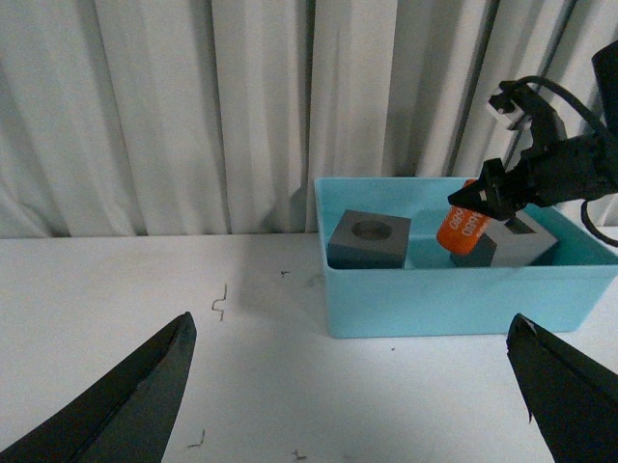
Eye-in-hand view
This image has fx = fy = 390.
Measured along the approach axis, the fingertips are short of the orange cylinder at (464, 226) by 11.7 in.
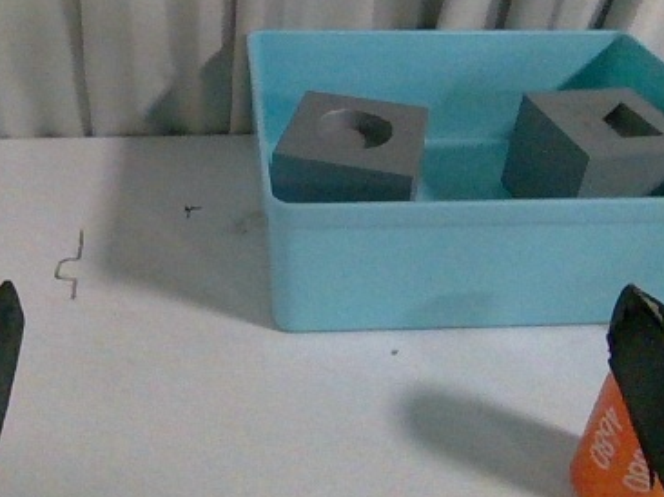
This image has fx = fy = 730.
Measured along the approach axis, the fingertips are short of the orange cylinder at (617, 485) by 5.0 in.
